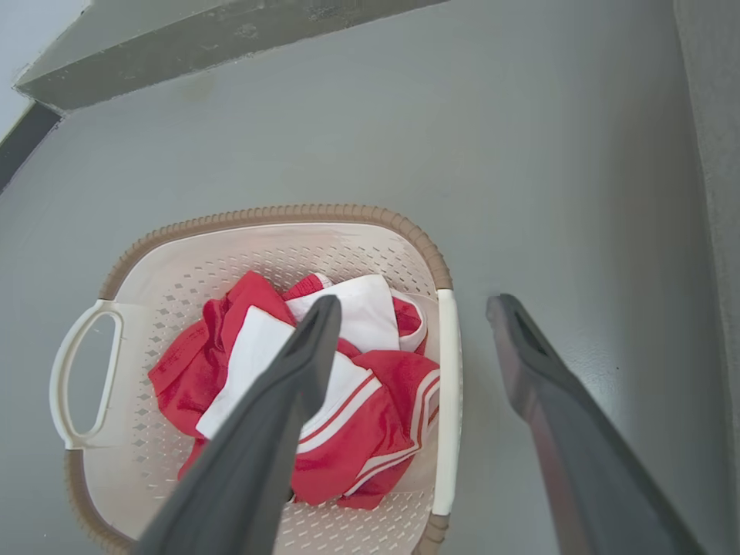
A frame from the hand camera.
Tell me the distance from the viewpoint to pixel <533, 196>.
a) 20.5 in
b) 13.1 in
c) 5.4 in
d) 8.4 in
b)
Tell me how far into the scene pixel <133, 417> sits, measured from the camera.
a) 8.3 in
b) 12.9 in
b)
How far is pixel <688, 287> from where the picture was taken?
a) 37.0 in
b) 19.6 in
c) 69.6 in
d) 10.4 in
d)
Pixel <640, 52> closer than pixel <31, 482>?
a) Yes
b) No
a)
